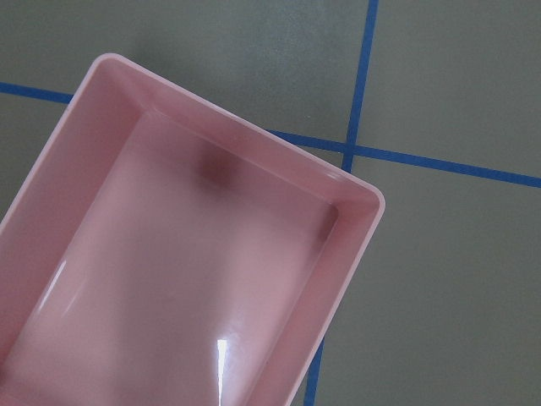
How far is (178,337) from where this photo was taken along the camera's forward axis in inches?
14.64

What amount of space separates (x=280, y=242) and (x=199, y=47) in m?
0.214

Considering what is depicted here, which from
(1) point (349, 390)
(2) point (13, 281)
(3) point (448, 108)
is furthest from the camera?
(3) point (448, 108)

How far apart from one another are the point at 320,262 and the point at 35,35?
0.365m

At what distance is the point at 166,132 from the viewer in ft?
1.256

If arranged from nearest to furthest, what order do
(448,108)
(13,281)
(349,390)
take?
(13,281)
(349,390)
(448,108)

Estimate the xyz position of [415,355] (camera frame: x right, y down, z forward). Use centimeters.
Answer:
(14.1, 15.1, 38.4)

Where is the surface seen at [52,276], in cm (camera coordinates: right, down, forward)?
(-20.6, 7.0, 36.7)

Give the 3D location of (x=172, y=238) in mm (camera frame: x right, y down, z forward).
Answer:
(-96, 36, 377)

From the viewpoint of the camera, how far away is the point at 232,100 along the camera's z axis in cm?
39.6

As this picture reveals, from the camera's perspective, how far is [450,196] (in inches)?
15.65

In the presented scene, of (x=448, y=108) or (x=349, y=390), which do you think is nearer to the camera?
(x=349, y=390)

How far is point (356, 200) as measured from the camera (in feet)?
1.073

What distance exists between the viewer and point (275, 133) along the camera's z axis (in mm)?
395

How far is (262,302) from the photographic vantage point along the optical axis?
37.7cm

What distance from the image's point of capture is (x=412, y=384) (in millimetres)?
381

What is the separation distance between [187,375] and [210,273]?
98mm

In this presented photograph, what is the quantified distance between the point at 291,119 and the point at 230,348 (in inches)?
9.17

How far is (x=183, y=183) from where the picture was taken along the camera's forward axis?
38.0cm

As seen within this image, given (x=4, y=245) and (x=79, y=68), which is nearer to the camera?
(x=4, y=245)

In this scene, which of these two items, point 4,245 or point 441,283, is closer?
point 4,245

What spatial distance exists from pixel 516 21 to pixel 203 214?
1.271ft

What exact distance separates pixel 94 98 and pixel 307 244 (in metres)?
0.226
